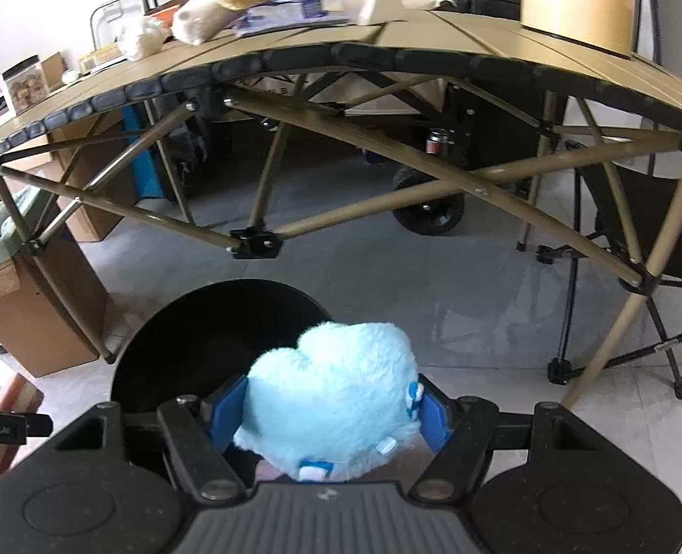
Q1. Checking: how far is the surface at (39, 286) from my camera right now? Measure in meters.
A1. 0.482 meters

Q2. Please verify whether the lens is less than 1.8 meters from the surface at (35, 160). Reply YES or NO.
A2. YES

